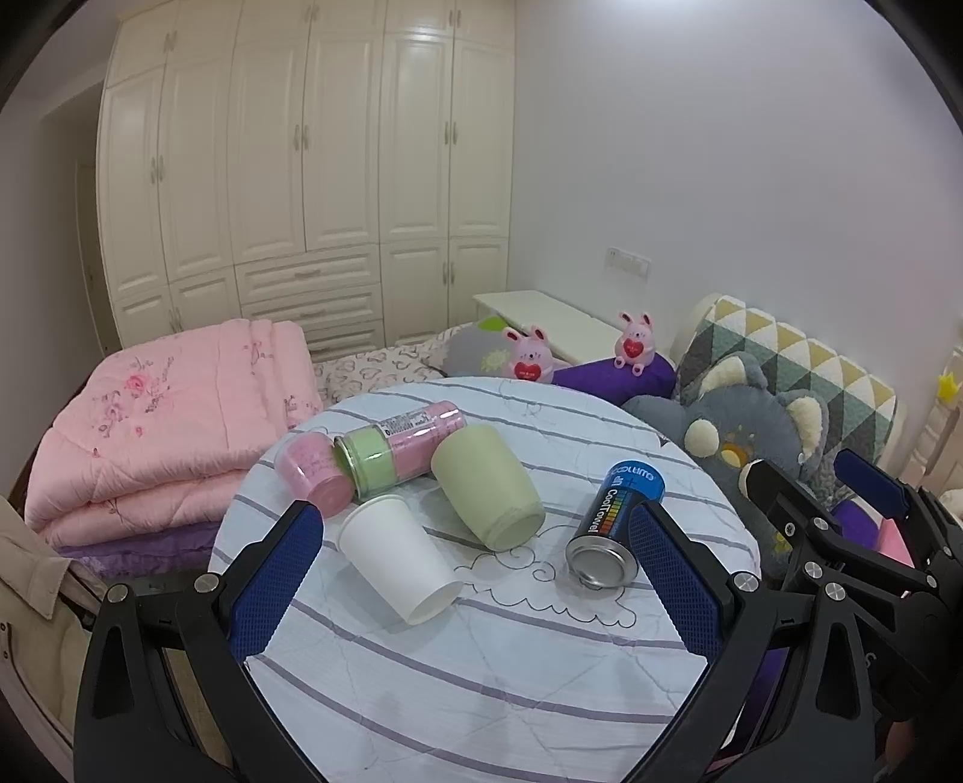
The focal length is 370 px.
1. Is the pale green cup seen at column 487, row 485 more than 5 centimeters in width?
Yes.
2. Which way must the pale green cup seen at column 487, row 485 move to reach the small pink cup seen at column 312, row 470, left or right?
left
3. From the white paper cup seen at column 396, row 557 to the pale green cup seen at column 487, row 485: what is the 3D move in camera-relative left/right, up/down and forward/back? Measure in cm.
6.6 to the right, 4.0 up, 6.5 forward
